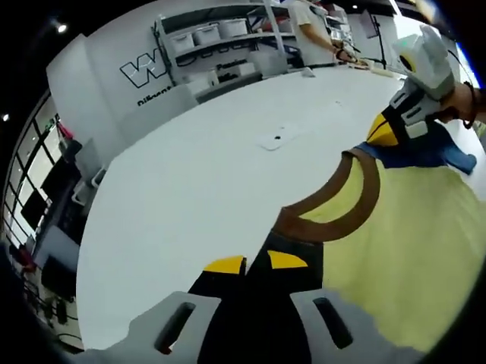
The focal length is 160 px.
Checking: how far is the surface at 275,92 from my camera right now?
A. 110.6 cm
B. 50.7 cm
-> B
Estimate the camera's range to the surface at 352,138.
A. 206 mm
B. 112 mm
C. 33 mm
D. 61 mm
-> A
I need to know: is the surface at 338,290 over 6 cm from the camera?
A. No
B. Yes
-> B
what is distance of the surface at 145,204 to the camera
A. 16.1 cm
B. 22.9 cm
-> B
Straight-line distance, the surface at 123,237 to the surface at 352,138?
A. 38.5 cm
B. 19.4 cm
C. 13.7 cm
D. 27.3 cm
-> A
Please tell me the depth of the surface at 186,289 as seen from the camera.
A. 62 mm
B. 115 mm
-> B
